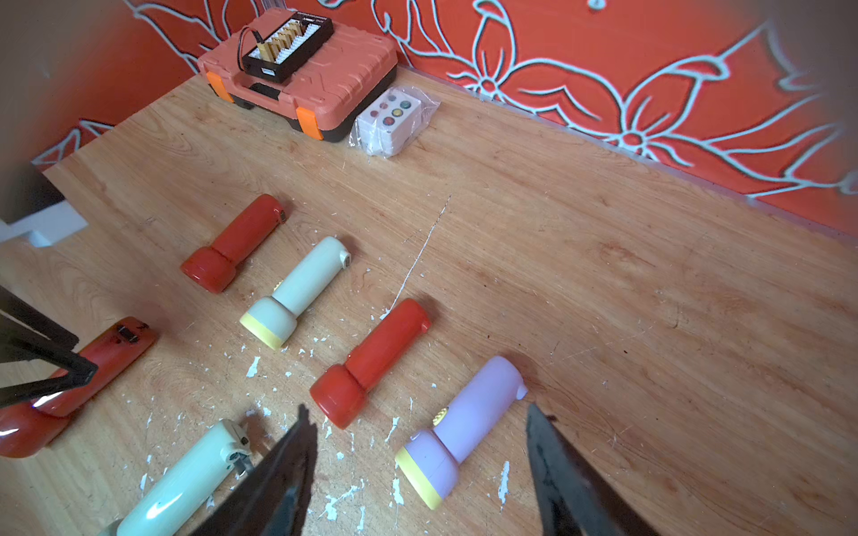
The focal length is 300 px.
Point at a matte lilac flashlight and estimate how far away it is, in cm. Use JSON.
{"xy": [430, 458], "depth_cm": 23.0}
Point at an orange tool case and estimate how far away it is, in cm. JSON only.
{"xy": [346, 75], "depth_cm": 44.5}
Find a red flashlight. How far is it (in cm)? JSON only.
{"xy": [210, 266], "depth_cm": 32.2}
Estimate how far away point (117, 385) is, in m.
0.304
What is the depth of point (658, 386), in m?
0.284
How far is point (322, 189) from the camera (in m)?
0.419
